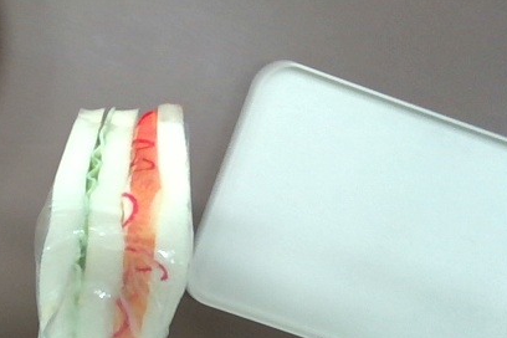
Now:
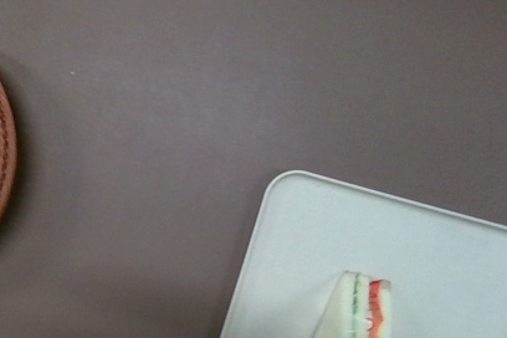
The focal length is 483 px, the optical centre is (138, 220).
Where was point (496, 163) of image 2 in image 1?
[491, 66]
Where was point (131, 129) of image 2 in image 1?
[112, 7]
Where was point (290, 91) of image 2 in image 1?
out of view
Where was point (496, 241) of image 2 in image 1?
[480, 148]
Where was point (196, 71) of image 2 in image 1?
out of view
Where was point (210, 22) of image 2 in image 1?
out of view
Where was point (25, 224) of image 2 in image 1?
out of view
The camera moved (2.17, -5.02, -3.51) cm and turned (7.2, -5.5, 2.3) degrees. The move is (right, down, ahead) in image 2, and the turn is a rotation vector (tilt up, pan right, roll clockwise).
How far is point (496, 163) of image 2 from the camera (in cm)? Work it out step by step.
Same point in image 1: (491, 66)
Lens distortion: small
Corrected for the turn = (491, 66) rotated by (-7.2, 5.5, -2.3) degrees = (548, 106)
Parallax in y = 106 − 163 = -57 px
Pixels from centre = 106 − 220 = -114 px
Depth = (focal length × move down − pixels from centre × move ahead) ÷ parallax = (483 × (-5.02) − (-114) × (-3.51)) ÷ (-57) = (-2424.66 − 400.14) ÷ (-57) = -2824.8 ÷ (-57) = 49.6 cm
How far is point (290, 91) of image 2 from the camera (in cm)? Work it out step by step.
Same point in image 1: out of view, so can't triangulate
Depth ≈ 51.4 cm
